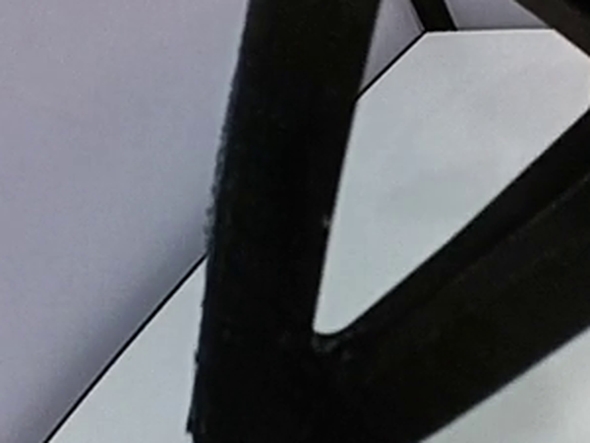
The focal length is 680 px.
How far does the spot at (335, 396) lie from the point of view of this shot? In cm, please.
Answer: 6.5 centimeters.
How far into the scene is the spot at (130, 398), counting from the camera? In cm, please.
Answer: 56.9 centimeters.
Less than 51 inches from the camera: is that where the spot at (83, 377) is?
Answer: Yes.
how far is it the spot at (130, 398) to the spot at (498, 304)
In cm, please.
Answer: 55.3 centimeters.
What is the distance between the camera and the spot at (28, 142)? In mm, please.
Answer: 576 millimeters.
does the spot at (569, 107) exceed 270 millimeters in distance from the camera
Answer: Yes.
